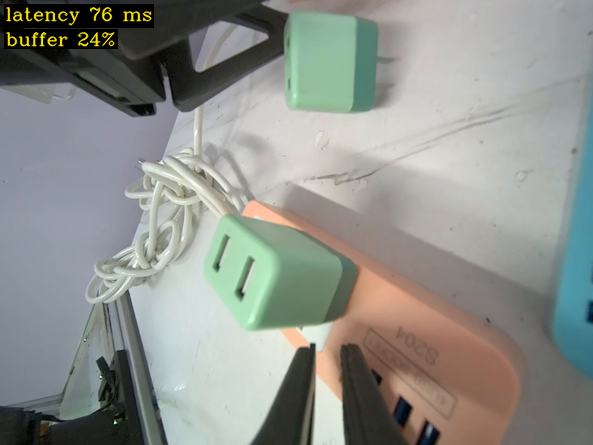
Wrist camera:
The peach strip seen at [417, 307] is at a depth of 0.090 metres.
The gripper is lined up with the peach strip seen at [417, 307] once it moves 0.032 metres right and 0.021 metres up.
